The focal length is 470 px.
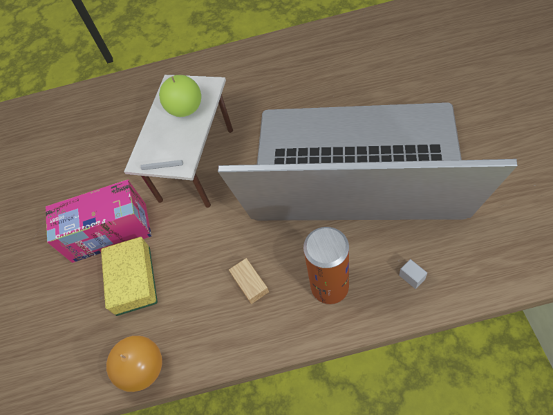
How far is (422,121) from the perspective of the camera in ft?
2.542

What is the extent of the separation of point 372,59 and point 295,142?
0.241m

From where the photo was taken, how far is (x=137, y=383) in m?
0.584

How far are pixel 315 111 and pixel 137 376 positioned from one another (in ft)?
1.644

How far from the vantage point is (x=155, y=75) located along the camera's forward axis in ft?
3.062

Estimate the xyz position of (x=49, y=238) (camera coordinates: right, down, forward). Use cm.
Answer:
(-32.6, 4.4, 67.8)

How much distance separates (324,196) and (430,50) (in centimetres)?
43.8

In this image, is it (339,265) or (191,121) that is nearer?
(339,265)

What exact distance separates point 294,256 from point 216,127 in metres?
0.293

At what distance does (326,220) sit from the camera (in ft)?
2.354

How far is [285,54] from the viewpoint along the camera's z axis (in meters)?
0.915

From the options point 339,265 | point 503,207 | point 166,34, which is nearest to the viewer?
point 339,265

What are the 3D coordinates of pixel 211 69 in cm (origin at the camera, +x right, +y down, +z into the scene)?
(-12.7, -26.9, 92.1)

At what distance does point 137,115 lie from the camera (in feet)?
2.896

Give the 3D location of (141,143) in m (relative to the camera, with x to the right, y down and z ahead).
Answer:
(-0.200, -0.095, 0.700)

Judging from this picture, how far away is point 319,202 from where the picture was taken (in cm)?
63.5

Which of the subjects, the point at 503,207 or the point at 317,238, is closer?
the point at 317,238

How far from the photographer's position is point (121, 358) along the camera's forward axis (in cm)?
58.5

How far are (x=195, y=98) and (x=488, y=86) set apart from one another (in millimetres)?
499

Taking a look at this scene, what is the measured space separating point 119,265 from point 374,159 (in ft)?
1.374

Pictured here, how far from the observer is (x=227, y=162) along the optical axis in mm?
800

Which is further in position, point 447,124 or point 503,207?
point 447,124

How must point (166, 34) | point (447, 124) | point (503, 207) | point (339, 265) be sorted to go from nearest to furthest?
point (339, 265) → point (503, 207) → point (447, 124) → point (166, 34)
